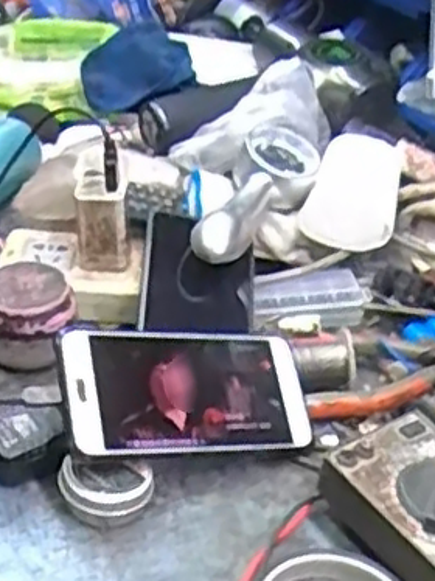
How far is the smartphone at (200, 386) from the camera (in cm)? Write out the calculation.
Edges: (61, 397), (302, 388)
Real size across the view ≈ 14.1 cm
Apparent size = √((302 − 61)² + (397 − 388)²) = 241 px
Focal length ≈ 940 px
Depth = focal length × real size ÷ apparent size = 940 × 14.1 ÷ 241 = 55.0 cm
